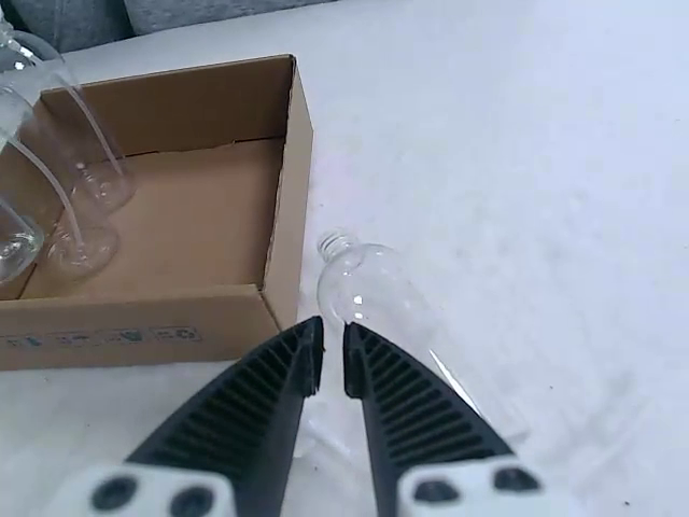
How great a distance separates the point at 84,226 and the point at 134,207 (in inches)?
1.14

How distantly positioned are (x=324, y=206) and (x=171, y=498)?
0.209 metres

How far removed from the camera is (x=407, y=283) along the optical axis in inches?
9.25

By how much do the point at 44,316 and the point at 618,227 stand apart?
0.853 ft

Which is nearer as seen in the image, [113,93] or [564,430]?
[564,430]

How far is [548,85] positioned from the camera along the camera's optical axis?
31.1cm

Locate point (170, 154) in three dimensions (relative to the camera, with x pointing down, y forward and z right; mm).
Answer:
(-66, 310, -117)

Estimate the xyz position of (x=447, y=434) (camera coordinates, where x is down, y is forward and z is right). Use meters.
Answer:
(0.032, 0.090, 0.017)

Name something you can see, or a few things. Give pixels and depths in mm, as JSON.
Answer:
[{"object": "uncapped bottle", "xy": [370, 295], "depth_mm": 233}]

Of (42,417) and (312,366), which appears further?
(42,417)

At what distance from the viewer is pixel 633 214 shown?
9.67 inches

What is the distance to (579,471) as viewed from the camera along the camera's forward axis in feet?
0.596

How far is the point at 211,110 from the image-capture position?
0.291 metres

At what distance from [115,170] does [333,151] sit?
13.5 cm

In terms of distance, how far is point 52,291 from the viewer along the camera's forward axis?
25.8 cm

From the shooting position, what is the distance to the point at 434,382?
0.354 feet

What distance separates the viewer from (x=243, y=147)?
0.308 m
